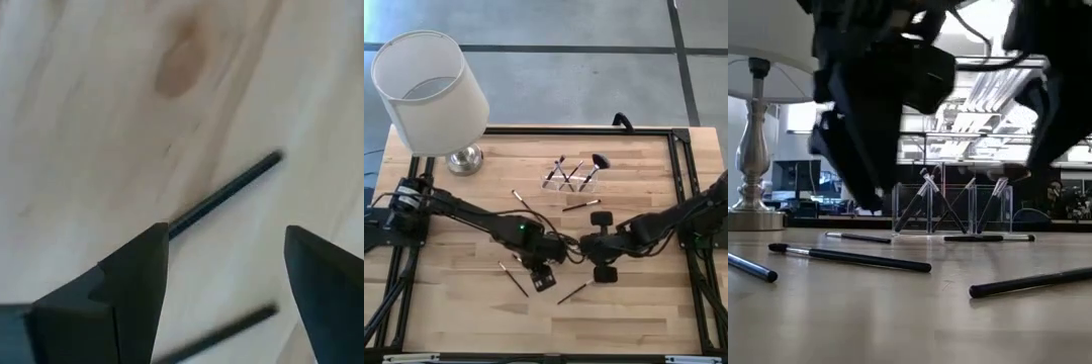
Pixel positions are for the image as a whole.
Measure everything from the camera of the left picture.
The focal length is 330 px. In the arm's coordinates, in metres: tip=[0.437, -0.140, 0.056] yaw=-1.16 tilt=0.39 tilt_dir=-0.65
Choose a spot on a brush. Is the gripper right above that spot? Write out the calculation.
Brush: at (222, 197)
Spot straight below the gripper: (193, 211)
Error right in the image ≈ 0.014 m
Error up in the image ≈ 0.006 m
Image right, in the arm's axes = (cos(yaw), sin(yaw)) = (cos(-1.16), sin(-1.16)) = (0.399, -0.917)
Image up, in the arm's axes = (-sin(yaw), cos(yaw)) = (0.917, 0.399)
Move = error right · image right + error up · image up = 0.014 · (0.399, -0.917) + 0.006 · (0.917, 0.399) = (0.011, -0.010) m
New position = tip + move = (0.437, -0.140) + (0.011, -0.010) = (0.448, -0.150) m
Distance to move = √(0.011² + (-0.010)²) = 0.015 m
Lined up (within 0.02 m)? 0.015 < 0.02, so yes
